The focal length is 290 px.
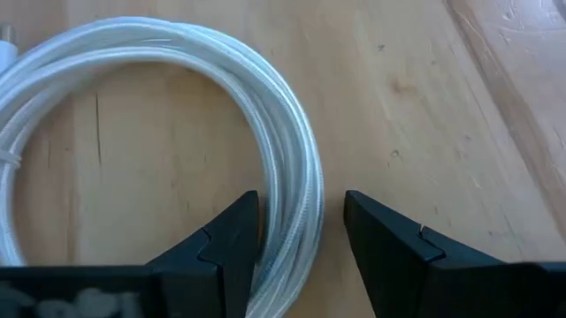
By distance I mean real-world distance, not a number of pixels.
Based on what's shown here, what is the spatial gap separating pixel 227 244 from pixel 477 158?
0.293 ft

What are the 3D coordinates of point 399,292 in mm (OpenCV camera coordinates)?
(29, 33, 70)

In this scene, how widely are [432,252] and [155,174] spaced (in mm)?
94

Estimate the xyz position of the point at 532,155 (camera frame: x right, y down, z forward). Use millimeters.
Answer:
(86, -1, 98)

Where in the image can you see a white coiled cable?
(177, 105)

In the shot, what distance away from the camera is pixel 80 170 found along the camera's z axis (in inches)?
4.36

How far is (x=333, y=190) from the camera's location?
0.10 meters

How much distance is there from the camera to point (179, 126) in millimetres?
113

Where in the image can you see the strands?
[296, 191]

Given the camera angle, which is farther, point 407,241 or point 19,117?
point 19,117

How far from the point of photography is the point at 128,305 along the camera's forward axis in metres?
0.03

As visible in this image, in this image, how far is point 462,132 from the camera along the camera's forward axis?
0.10 meters

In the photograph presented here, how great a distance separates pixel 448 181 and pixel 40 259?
0.487 ft

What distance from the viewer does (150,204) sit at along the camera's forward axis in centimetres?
10.6

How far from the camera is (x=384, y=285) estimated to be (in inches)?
3.01

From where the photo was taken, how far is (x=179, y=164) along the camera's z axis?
10.9cm

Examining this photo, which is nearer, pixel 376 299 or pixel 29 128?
pixel 376 299

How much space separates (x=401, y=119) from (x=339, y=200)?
38 millimetres
